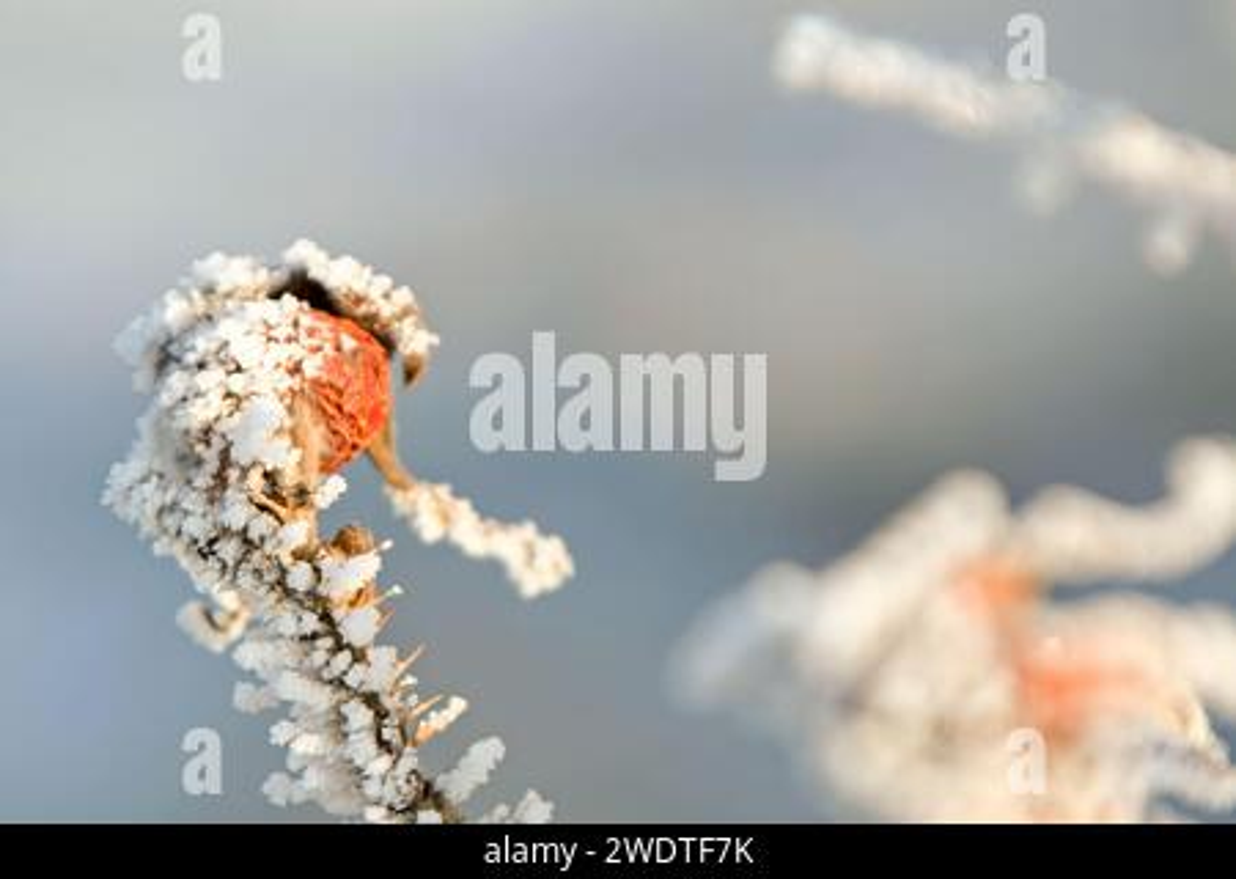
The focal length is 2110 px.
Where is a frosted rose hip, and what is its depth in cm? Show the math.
Location: (344, 388)
Edge pixels: (341, 320), (350, 460)
Apparent span = √((350 − 341)² + (460 − 320)²) = 140 px
Real span ≈ 1.2 cm
Depth = focal length × real span ÷ apparent span = 2110 × 1.2 ÷ 140 = 18.1 cm
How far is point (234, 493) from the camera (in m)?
0.170
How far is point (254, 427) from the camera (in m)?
0.171
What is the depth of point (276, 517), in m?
0.171
